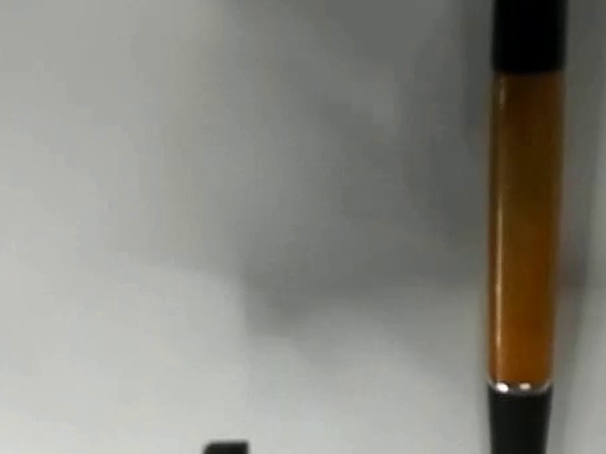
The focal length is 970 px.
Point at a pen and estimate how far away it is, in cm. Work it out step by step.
Location: (527, 225)
Endpoints: (489, 229), (559, 231)
Apparent span = √((559 − 489)² + (231 − 229)²) = 70 px
Real span ≈ 1.3 cm
Depth = focal length × real span / apparent span = 970 × 1.3 / 70 = 18.0 cm
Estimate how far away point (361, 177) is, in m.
0.186
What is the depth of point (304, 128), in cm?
18.2
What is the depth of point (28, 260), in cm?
20.6
